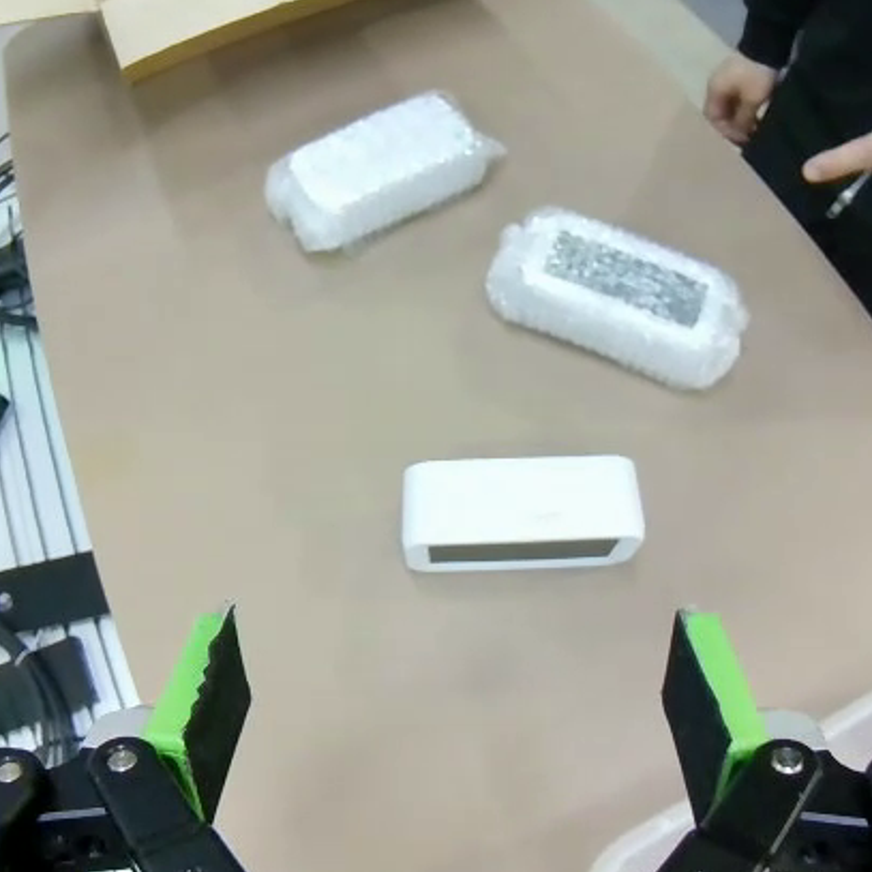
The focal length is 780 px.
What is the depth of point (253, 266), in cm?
58.5
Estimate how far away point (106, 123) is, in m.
0.674
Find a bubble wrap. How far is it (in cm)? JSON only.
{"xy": [592, 283], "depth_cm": 50.3}
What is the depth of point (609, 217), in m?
0.593
